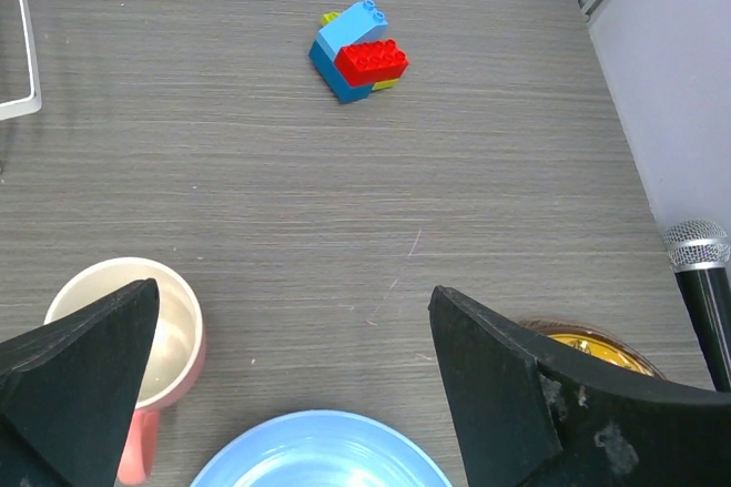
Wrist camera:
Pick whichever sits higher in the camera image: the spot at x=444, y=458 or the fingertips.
The fingertips.
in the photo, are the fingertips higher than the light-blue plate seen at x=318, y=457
Yes.
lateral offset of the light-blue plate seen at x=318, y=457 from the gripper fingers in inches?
0.6 inches right.
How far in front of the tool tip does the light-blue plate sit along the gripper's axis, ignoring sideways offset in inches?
0.4 inches.
